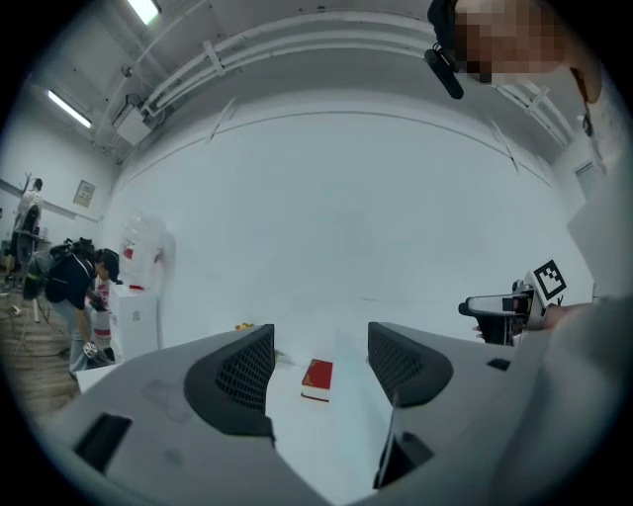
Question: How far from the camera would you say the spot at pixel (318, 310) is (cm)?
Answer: Its depth is about 55.3 cm.

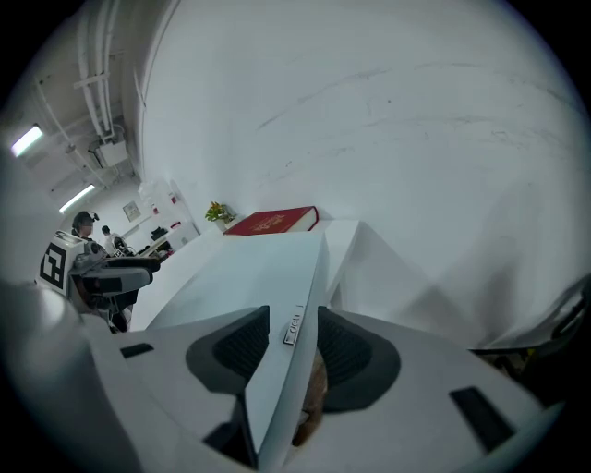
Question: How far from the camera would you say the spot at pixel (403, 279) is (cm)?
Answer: Its depth is about 34.9 cm.

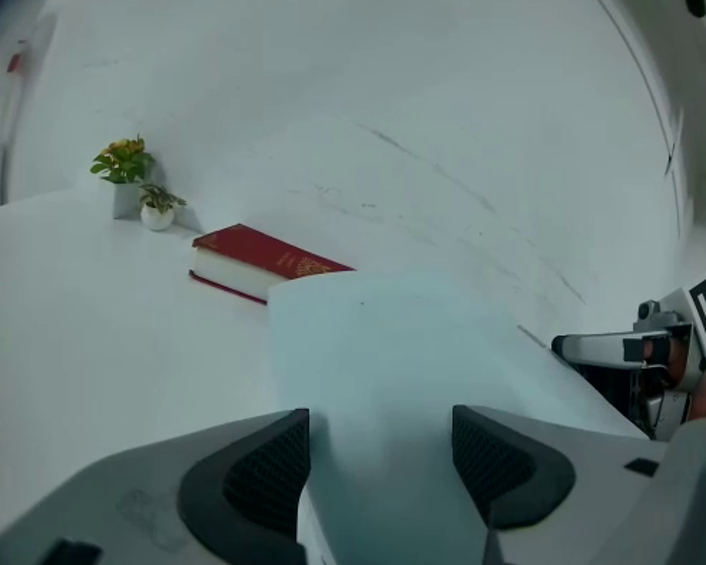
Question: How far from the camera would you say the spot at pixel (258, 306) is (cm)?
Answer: Its depth is about 30.1 cm.

